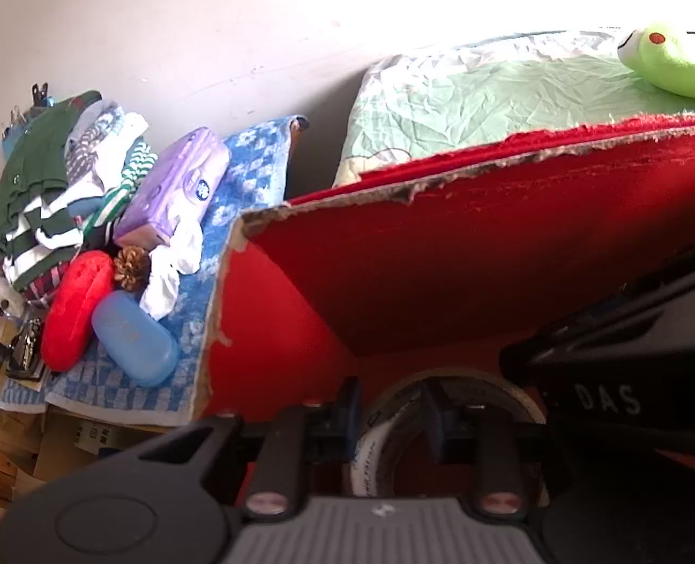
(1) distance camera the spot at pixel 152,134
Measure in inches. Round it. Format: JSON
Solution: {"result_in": 26}
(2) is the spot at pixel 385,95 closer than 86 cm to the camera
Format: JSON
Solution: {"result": true}
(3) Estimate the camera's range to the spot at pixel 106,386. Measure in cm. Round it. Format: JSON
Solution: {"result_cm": 35}
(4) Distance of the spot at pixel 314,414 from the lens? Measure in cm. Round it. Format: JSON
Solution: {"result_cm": 10}
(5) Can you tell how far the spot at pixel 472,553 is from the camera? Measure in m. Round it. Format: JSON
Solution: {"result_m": 0.05}
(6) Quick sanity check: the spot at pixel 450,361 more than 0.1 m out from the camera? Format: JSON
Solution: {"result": true}
